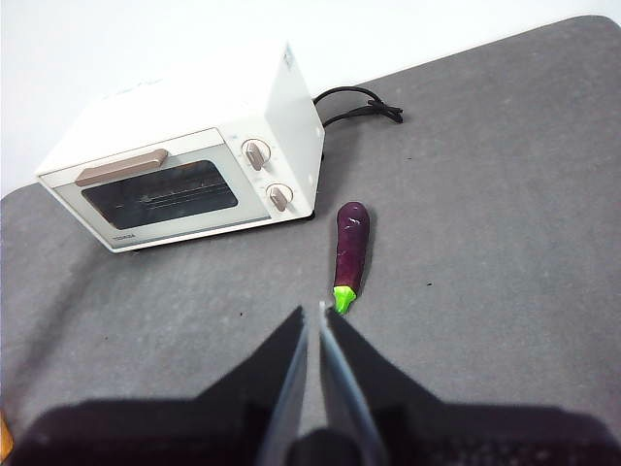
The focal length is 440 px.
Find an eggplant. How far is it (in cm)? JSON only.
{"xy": [349, 248], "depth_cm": 54.7}
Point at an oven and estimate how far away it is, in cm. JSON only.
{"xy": [194, 126], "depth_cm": 53.6}
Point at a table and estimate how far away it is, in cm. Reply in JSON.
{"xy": [485, 194], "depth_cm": 57.8}
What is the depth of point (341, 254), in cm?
54.5
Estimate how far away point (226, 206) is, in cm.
62.9
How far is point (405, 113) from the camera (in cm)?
76.9
